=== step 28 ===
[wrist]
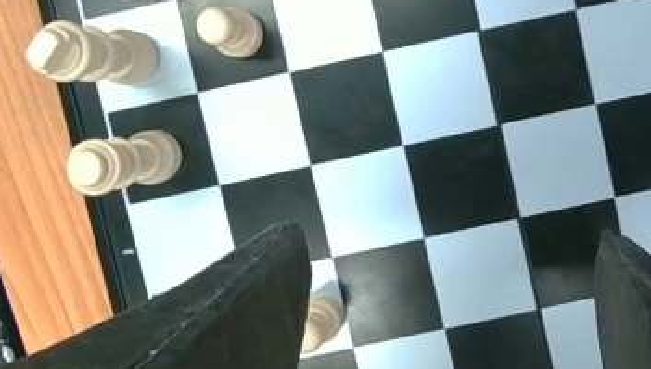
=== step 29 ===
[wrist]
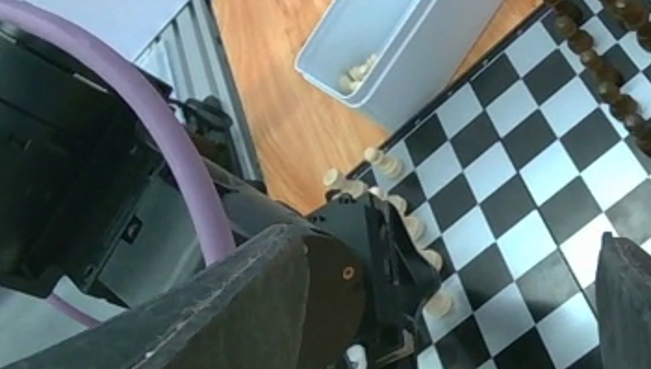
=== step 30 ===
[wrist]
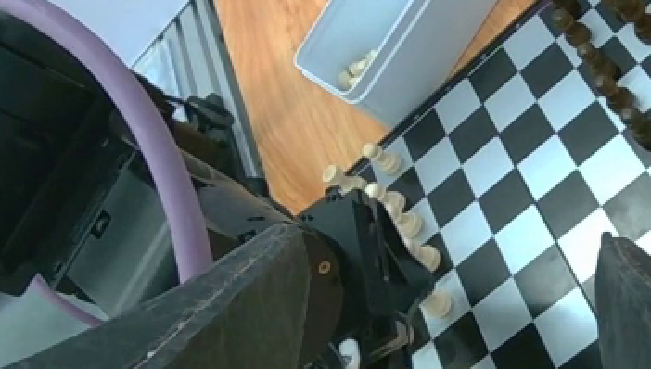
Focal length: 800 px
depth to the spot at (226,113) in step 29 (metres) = 0.80
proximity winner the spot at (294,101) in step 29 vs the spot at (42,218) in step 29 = spot at (42,218) in step 29
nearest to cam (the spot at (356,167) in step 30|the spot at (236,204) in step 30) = spot at (236,204) in step 30
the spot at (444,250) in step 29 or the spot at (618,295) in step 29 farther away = spot at (444,250) in step 29
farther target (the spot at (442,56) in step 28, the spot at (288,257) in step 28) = spot at (442,56) in step 28
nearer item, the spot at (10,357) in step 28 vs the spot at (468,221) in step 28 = spot at (468,221) in step 28
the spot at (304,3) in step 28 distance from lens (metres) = 0.27
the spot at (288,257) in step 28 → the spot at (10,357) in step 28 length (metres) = 0.21
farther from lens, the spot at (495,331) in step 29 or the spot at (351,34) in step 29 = spot at (351,34) in step 29
